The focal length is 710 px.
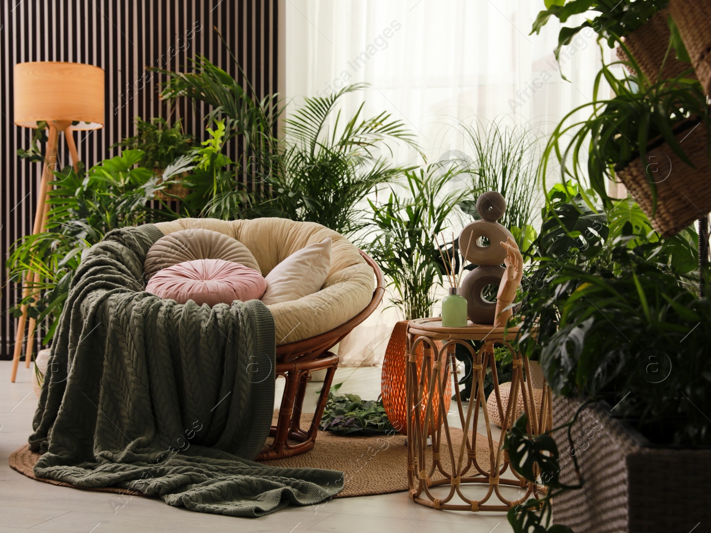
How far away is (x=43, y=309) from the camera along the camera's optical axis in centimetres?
301

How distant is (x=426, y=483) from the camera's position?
191 centimetres

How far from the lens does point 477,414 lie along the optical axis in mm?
1875

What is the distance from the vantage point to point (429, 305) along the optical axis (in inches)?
140

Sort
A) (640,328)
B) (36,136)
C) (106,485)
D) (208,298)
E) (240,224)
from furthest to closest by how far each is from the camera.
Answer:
(36,136), (240,224), (208,298), (106,485), (640,328)

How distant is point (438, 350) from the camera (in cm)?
190

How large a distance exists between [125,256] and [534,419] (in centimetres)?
155

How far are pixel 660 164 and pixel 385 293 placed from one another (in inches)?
136

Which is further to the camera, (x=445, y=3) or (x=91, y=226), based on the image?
(x=445, y=3)

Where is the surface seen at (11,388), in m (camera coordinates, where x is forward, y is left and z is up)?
(3.59, 1.75, -0.62)

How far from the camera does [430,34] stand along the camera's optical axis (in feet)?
14.4

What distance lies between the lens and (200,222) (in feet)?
9.65

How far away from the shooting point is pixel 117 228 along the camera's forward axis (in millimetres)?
2862

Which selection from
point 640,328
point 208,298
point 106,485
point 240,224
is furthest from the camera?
point 240,224

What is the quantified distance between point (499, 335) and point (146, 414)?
111 cm

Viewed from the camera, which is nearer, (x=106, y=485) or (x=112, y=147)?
(x=106, y=485)

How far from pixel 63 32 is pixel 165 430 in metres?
3.65

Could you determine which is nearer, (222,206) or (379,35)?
(222,206)

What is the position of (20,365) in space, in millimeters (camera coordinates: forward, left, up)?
(4416, 2098, -620)

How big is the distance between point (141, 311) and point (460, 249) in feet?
3.31

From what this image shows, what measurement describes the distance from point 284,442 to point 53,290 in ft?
4.10

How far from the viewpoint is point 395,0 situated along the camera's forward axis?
4418mm

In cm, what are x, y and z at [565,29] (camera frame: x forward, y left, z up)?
(112, -33, 38)
